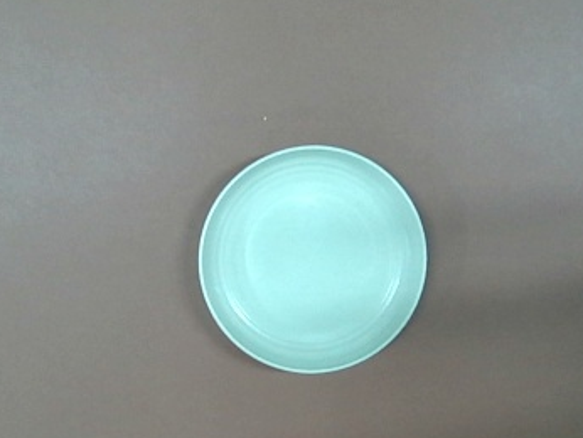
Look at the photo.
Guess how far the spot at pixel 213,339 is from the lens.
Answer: That's 54.1 cm.
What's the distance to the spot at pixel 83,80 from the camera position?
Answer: It's roughly 52.6 cm from the lens.
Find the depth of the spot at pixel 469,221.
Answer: Roughly 53.3 cm from the viewpoint.
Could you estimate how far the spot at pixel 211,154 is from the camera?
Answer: Roughly 53.3 cm.
